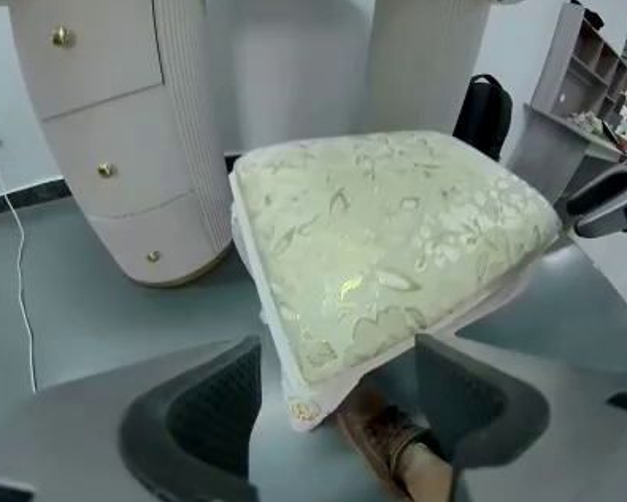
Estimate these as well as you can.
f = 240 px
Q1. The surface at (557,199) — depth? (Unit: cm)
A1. 97.6 centimetres.

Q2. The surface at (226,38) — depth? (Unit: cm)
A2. 60.4 centimetres.

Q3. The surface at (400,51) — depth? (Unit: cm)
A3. 41.1 centimetres.

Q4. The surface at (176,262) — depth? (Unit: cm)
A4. 60.1 centimetres.

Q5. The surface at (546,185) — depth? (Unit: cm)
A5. 101.3 centimetres.

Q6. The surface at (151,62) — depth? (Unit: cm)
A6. 31.2 centimetres.

